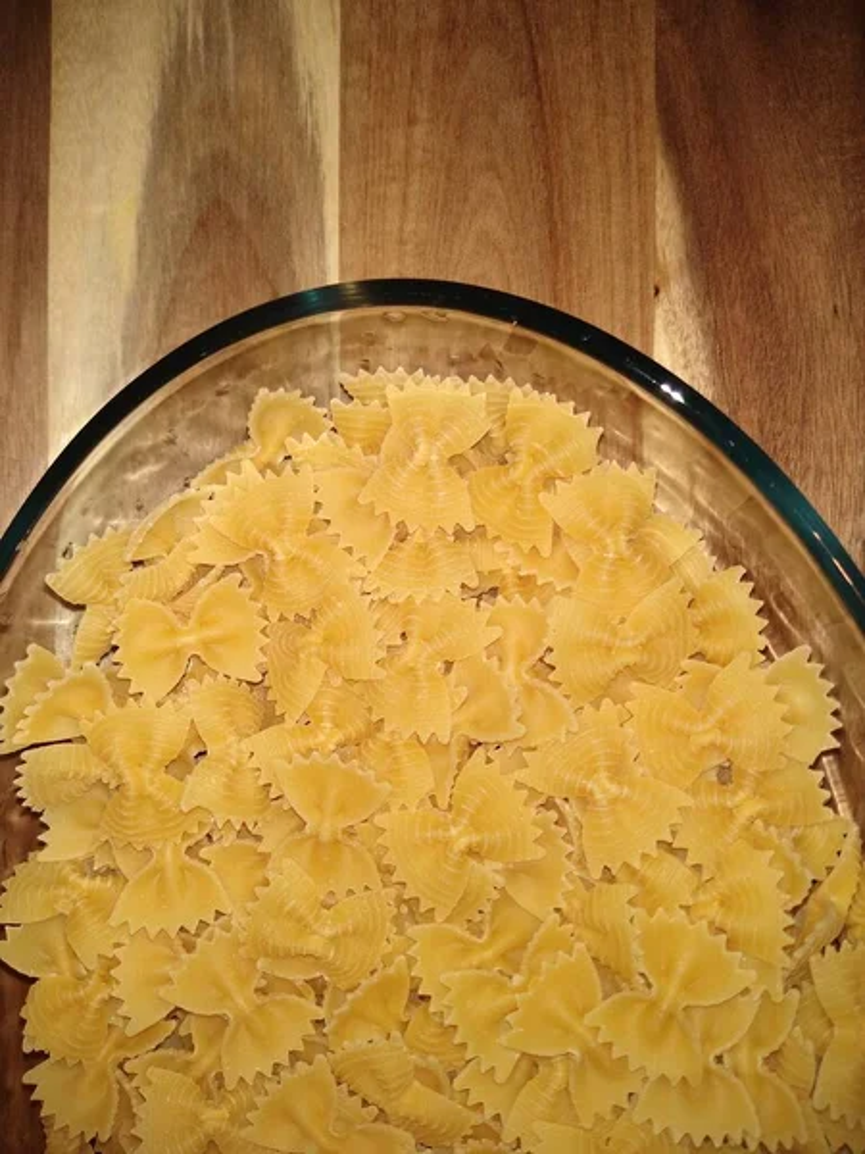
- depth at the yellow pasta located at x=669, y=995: 0.431 m
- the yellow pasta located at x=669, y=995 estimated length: 0.037 m
